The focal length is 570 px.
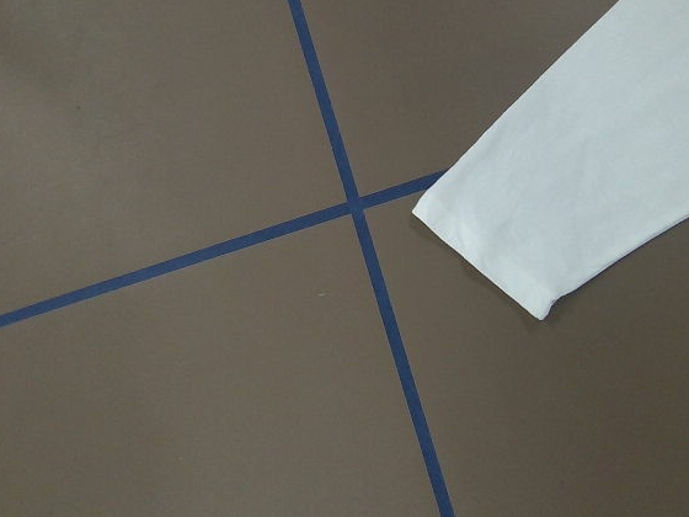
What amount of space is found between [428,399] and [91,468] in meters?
0.283

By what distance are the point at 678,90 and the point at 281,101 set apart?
303 mm

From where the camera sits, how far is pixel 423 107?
17.60 inches

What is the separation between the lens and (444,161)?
0.441 metres

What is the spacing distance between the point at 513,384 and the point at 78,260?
1.214ft

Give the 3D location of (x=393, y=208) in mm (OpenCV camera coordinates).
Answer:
(38, -39, 446)

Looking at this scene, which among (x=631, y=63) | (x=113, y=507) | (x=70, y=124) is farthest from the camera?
(x=70, y=124)

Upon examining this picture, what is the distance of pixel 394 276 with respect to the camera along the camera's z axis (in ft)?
1.451

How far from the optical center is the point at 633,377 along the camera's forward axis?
1.328 feet

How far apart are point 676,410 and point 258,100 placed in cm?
39.4

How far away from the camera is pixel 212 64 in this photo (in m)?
0.483

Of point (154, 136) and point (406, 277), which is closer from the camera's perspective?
point (406, 277)

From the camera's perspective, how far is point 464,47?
1.457 ft

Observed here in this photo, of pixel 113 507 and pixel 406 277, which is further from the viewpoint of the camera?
pixel 113 507

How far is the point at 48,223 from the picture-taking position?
1.644 feet

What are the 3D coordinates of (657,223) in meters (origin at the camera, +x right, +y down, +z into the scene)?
(0.227, -0.025, 0.408)

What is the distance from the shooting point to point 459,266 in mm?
433

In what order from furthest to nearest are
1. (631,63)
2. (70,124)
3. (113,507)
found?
(70,124) → (113,507) → (631,63)

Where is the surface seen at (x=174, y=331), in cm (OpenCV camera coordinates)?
(-13.9, 6.0, 47.2)

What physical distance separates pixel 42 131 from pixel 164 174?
124mm

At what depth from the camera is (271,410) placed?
45.3 centimetres

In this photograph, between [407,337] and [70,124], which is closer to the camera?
[407,337]

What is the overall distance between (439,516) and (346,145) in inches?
11.46
